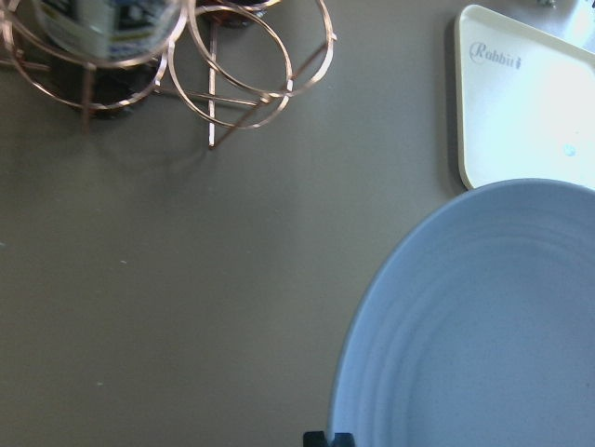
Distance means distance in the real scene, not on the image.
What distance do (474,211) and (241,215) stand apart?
0.188m

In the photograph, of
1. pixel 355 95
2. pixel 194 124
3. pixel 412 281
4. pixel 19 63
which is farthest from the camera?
pixel 355 95

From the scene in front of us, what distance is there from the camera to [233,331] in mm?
321

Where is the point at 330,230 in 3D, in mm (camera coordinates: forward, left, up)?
(369, -28, -4)

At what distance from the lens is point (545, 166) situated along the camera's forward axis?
20.05 inches

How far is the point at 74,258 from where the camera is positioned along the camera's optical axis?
0.923 feet

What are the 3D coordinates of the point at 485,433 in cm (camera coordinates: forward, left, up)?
(19.3, -8.4, -9.3)

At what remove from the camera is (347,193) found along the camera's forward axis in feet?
1.250

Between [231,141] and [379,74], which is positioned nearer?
[231,141]

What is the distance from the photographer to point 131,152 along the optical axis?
0.306 metres

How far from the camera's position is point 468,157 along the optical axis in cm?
45.2

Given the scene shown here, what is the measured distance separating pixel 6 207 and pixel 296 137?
0.213 metres

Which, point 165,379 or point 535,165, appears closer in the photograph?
point 165,379

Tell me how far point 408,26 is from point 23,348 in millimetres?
431

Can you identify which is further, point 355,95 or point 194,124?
point 355,95

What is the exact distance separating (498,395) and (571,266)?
0.235ft

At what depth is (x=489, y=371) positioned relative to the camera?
7.85 inches

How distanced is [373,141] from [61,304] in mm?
284

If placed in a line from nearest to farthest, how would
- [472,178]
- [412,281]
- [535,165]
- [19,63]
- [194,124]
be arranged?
[412,281], [19,63], [194,124], [472,178], [535,165]

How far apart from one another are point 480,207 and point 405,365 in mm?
77

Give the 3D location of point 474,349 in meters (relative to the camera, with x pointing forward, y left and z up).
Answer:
(0.200, -0.082, -0.057)

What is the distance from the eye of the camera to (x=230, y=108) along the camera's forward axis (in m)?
0.340

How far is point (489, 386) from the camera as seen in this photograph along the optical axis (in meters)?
0.198
